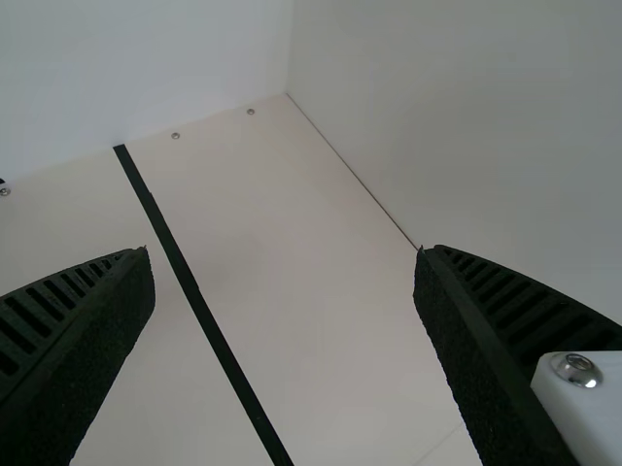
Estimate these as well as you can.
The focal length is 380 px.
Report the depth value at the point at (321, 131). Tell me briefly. Roughly 67.7 cm from the viewpoint.
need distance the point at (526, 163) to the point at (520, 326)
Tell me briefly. Around 35.1 cm, point to point.
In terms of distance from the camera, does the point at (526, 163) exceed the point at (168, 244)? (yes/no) No
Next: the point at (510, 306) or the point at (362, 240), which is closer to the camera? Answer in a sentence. That's the point at (510, 306).
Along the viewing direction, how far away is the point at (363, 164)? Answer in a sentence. Its depth is about 60.8 cm.
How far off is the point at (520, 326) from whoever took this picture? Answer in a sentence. Its depth is about 7.6 cm.
